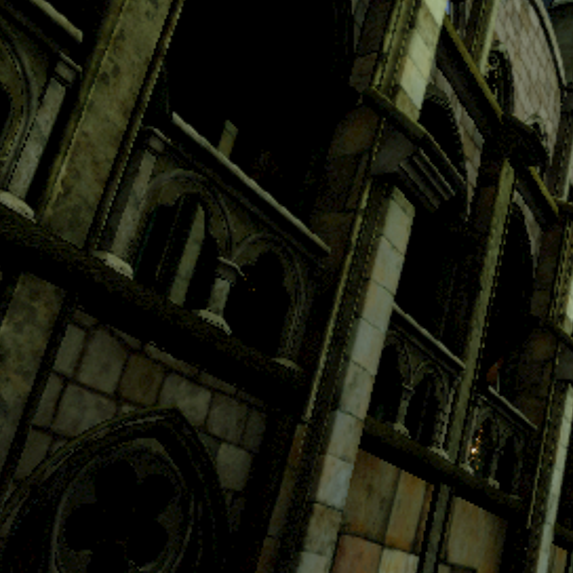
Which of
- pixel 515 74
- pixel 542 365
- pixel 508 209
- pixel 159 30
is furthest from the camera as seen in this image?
pixel 515 74

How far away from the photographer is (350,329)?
6473 millimetres

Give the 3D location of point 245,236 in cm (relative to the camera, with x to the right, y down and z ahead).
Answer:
(-33, -39, 603)

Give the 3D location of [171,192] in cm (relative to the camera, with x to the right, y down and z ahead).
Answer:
(-87, -68, 549)

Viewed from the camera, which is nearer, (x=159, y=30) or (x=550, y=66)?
(x=159, y=30)

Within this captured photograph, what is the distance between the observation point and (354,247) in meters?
6.80

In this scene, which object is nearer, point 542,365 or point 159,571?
point 159,571

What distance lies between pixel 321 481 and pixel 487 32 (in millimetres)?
13262

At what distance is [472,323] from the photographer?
366 inches

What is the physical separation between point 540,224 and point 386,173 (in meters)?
6.52

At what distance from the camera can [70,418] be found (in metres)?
4.71

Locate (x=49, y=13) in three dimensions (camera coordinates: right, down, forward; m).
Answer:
(-1.45, -1.65, 4.65)

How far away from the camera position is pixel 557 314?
1162 centimetres

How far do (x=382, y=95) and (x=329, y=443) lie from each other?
368 cm

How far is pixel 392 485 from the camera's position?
7.73m

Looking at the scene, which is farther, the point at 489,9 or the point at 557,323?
the point at 489,9

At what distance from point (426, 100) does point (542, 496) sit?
6319 mm

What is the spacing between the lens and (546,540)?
1016cm

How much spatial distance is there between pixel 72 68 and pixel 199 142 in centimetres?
106

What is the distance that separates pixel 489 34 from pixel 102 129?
13.4m

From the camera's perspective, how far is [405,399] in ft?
25.9

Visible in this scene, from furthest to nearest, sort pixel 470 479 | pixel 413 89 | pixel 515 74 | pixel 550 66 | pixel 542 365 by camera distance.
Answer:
pixel 550 66 > pixel 515 74 > pixel 542 365 > pixel 470 479 > pixel 413 89

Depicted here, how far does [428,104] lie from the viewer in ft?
30.8
